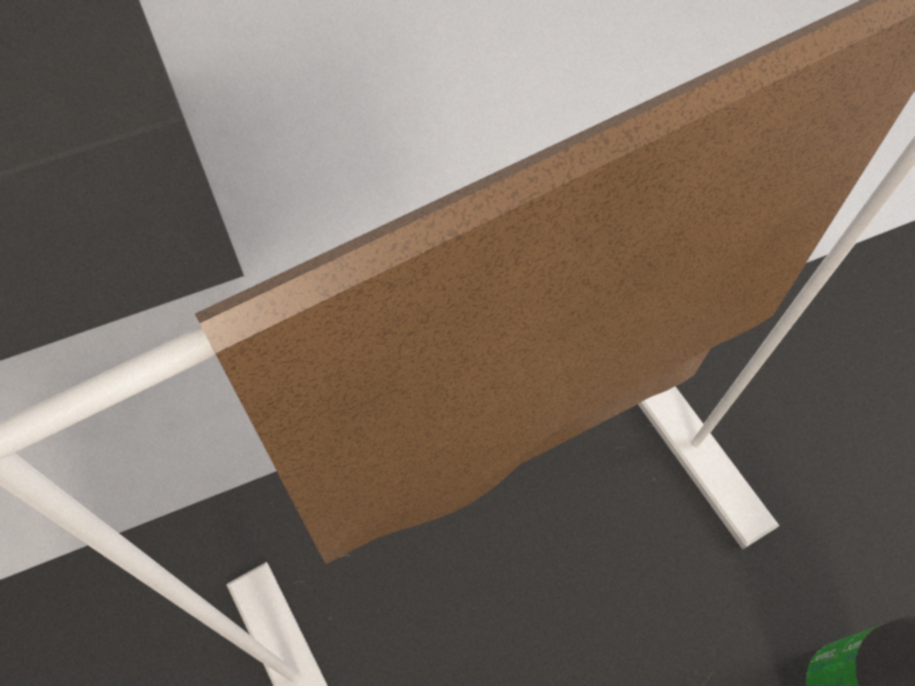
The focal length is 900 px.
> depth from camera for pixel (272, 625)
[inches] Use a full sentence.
By my estimate, pixel (272, 625) is 23.9 in from the camera.
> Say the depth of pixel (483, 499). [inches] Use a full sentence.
The z-distance from the camera to pixel (483, 499) is 26.0 in.
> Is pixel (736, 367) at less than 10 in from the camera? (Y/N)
N
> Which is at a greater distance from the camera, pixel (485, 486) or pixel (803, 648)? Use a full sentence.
Of the two, pixel (485, 486) and pixel (803, 648), the farther is pixel (803, 648).
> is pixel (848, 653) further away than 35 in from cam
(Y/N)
N
